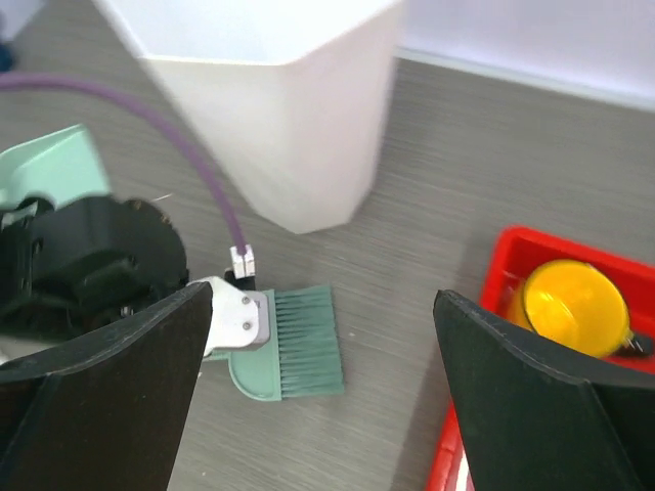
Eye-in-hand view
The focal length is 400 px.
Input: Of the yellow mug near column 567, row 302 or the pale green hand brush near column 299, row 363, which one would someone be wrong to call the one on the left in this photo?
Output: The yellow mug.
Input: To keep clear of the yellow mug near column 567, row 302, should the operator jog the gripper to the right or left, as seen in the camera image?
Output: Left.
